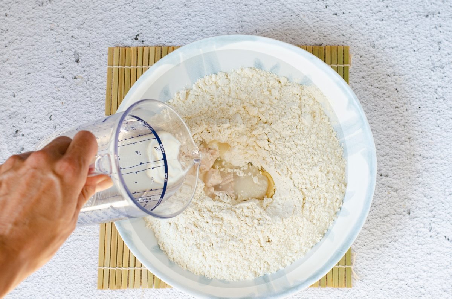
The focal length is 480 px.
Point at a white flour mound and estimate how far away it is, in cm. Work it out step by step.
Pixel: (271, 147)
Edge pixels: (232, 279), (280, 77)
Span in the image = sqrt((280 - 232)^2 + (279 - 77)^2) = 208 px
Real span ≈ 18.9 cm
Depth = focal length * real span / span in the image = 480 * 18.9 / 208 = 43.6 cm
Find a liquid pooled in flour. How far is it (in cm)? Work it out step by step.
Pixel: (232, 176)
Edge pixels: (201, 159), (271, 195)
Span in the image = sqrt((271 - 201)^2 + (195 - 159)^2) = 79 px
Real span ≈ 7.4 cm
Depth = focal length * real span / span in the image = 480 * 7.4 / 79 = 45.0 cm
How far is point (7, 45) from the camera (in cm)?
51.3
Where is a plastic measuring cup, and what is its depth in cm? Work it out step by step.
Pixel: (140, 163)
Edge pixels: (86, 224), (180, 117)
Span in the image = sqrt((180 - 86)^2 + (224 - 117)^2) = 142 px
Real span ≈ 11.8 cm
Depth = focal length * real span / span in the image = 480 * 11.8 / 142 = 39.9 cm
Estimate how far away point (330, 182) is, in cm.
44.0
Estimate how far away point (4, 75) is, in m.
0.511
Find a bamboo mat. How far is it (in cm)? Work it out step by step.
Pixel: (110, 239)
Edge pixels: (131, 287), (301, 45)
Span in the image = sqrt((301 - 131)^2 + (287 - 45)^2) = 296 px
Real span ≈ 29.3 cm
Depth = focal length * real span / span in the image = 480 * 29.3 / 296 = 47.5 cm
